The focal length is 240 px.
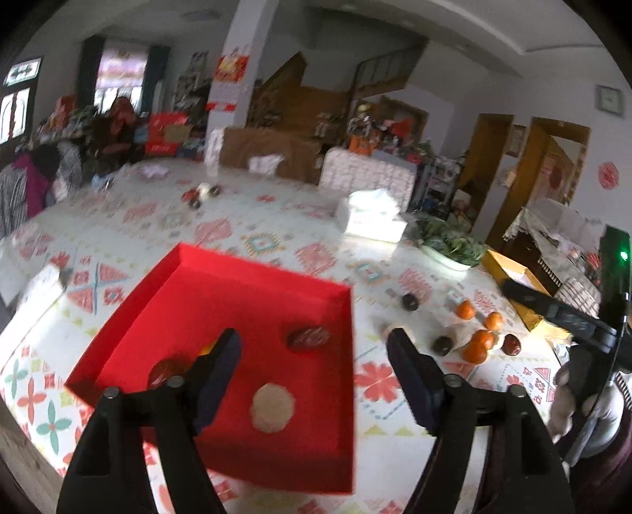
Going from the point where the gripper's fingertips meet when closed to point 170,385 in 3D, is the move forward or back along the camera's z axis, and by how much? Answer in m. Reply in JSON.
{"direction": "back", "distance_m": 0.061}

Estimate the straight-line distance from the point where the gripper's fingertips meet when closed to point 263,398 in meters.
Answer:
0.08

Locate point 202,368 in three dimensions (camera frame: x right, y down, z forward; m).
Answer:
(-0.044, 0.040, 0.083)

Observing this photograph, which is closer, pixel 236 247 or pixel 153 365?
pixel 153 365

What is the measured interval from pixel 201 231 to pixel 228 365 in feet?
1.13

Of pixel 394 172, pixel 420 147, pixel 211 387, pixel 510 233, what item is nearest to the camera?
pixel 211 387

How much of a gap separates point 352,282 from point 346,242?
0.13 meters

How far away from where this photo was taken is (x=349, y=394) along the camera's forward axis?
0.18 m

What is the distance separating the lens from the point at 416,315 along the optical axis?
1.101 ft

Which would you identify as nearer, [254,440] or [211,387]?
[211,387]

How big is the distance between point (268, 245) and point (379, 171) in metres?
0.75

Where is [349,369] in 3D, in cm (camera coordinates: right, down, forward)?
(3.1, 9.4, 20.7)

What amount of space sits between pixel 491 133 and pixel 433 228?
3.65m

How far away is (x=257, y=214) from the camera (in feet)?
1.58

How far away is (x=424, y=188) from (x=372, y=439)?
4.18m

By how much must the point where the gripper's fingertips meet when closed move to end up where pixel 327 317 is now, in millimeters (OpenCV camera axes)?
(15, 26, 158)

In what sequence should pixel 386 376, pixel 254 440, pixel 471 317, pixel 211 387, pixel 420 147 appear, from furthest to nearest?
pixel 420 147
pixel 471 317
pixel 386 376
pixel 254 440
pixel 211 387

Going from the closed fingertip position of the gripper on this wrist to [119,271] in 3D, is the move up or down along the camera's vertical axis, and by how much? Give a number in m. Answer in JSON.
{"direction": "up", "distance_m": 0.029}

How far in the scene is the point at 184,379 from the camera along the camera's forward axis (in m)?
0.07

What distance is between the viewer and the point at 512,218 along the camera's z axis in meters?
2.03

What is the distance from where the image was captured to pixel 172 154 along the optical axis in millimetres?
2096

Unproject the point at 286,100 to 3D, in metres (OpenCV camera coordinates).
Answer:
(-0.475, -2.783, 3.356)

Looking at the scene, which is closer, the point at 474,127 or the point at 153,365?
the point at 153,365

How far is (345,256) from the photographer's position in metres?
0.42

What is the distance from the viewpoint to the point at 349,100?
3010 millimetres

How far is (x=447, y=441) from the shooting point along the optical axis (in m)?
0.05

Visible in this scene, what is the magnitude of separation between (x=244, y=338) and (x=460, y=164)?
14.026 feet
